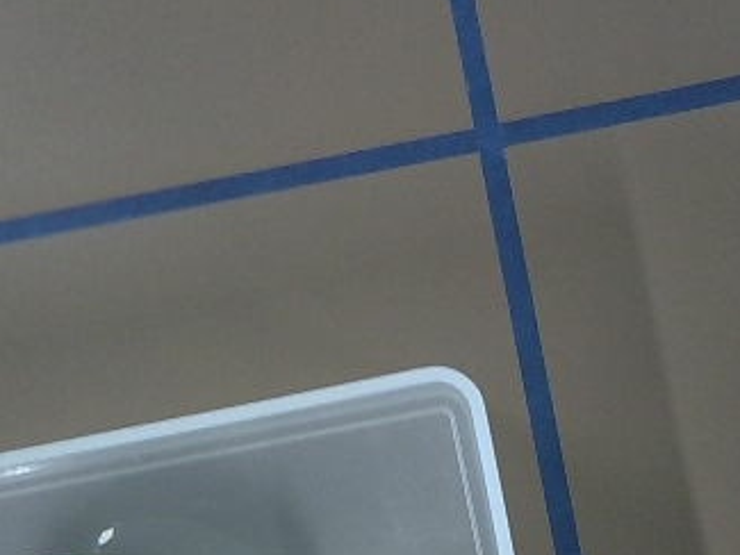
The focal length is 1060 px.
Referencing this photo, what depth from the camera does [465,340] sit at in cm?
41.5

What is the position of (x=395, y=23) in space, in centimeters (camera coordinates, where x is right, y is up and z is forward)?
(1.0, 10.1, 42.7)

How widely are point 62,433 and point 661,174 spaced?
26.0 cm

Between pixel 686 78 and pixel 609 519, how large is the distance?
175 mm

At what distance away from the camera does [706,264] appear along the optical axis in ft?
1.330

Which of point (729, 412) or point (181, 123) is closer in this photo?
point (729, 412)

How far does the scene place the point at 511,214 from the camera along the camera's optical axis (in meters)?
0.416

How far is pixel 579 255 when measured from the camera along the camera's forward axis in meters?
0.412

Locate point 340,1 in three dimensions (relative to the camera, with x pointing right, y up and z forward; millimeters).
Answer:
(-12, 111, 430)

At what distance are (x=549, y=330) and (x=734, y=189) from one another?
9.0 centimetres

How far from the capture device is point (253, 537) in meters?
0.420

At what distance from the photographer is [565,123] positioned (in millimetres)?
414

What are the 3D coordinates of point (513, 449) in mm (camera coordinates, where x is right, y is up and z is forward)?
(56, -67, 410)

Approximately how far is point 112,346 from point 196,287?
0.042m

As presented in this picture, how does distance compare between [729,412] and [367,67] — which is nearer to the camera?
[729,412]

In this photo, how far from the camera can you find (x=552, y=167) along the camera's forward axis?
0.415m

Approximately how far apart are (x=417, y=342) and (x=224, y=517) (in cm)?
10.4

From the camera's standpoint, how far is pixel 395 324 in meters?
0.419

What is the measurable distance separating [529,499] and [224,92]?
7.98 inches

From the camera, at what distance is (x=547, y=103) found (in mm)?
417
